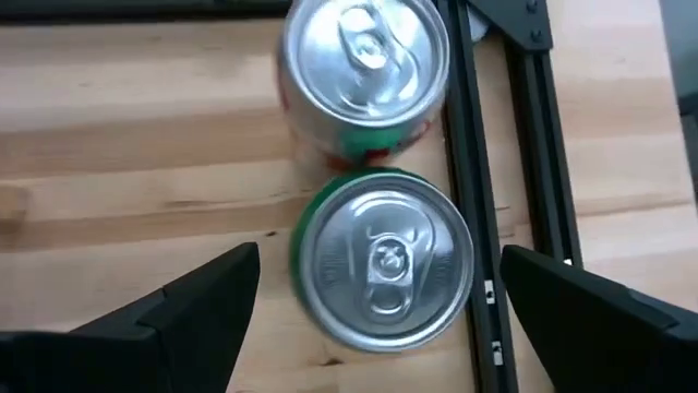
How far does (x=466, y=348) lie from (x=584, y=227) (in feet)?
0.377

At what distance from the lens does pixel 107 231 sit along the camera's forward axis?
219 mm

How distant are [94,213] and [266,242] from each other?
10.9 centimetres

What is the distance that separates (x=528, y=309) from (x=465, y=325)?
0.154 meters

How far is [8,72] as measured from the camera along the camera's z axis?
221 mm

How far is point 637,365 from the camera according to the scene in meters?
0.062

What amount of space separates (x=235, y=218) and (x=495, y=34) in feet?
0.726

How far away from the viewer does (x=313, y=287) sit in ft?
0.339

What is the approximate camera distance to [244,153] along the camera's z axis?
233mm

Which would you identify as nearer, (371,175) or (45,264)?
(371,175)

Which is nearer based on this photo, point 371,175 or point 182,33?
point 371,175

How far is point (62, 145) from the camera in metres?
0.221

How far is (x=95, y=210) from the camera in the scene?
22.0 cm

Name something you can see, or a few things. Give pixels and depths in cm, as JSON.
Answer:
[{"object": "red-and-green can", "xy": [365, 66], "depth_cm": 11.3}, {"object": "black frame rail", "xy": [491, 219], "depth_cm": 22.5}, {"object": "green can", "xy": [382, 262], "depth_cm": 10.4}]

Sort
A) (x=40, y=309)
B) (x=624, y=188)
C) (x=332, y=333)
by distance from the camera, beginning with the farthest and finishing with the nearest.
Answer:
(x=624, y=188), (x=40, y=309), (x=332, y=333)

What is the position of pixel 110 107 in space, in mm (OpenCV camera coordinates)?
(-159, -57, 226)

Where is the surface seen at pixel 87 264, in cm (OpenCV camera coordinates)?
(-16.6, 4.2, 21.6)

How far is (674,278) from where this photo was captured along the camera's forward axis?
0.799ft
